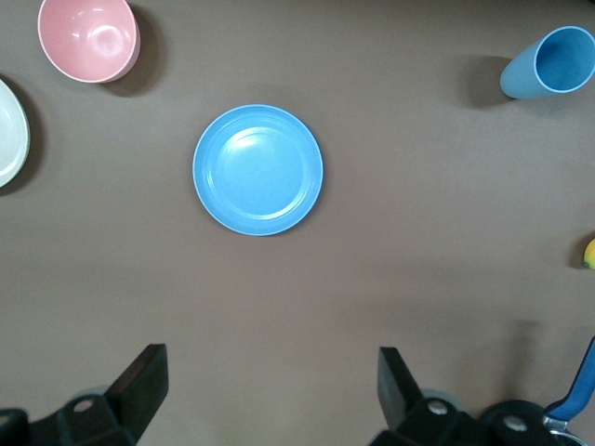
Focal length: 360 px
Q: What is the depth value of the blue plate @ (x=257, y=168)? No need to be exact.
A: 56 centimetres
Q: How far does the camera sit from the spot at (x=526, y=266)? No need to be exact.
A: 59 centimetres
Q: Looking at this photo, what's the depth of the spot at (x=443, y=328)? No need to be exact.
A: 61 centimetres
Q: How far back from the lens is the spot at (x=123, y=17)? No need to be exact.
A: 51 centimetres
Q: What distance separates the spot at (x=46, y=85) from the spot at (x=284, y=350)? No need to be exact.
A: 57 centimetres
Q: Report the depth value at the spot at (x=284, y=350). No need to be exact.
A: 62 centimetres
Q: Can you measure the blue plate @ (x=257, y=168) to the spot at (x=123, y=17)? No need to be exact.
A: 29 centimetres
